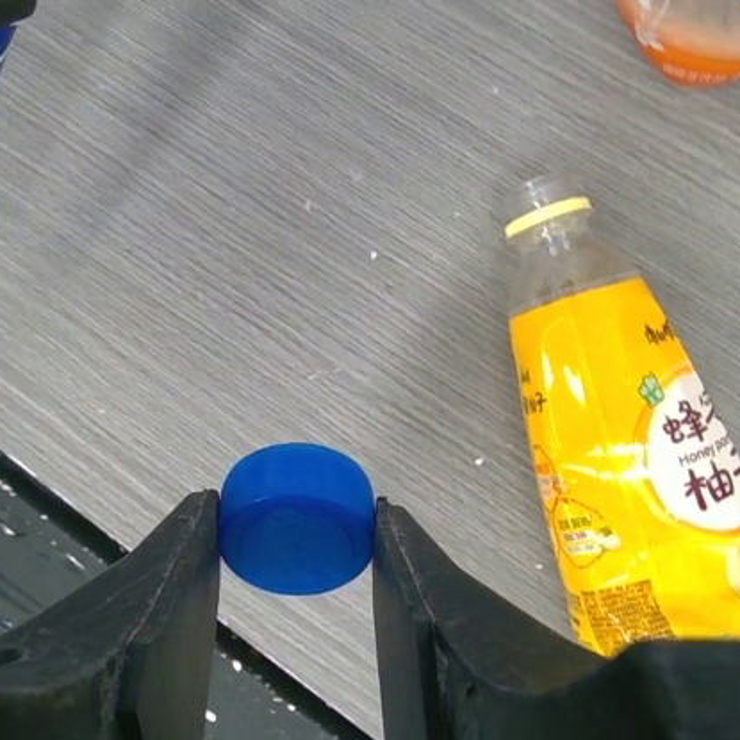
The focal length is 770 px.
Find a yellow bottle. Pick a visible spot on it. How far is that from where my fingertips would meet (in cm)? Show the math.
Where the fingertips would meet: pixel (294, 517), depth ≈ 14.9 cm
Yellow bottle: pixel (666, 551), depth ≈ 25.1 cm
Forward = object depth - fingertip depth = 25.1 - 14.9 = 10.2 cm
Right of the fingertips ≈ 11.9 cm
Down from the fingertips ≈ 2.3 cm
Straight-line distance = sqrt(forward^2 + right^2 + down^2) = sqrt(10.2^2 + 11.9^2 + 2.3^2) = 15.8 cm
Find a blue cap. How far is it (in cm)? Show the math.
Location: (298, 498)
Opposite edges: (296, 444), (296, 594)
Size in the image = 594 - 444 = 150 px
Actual size ≈ 2.8 cm
Depth = focal length * actual size / size in the image = 770 * 2.8 / 150 = 14.4 cm
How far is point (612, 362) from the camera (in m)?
0.25
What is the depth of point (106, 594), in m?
0.10
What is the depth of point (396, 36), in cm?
30.5
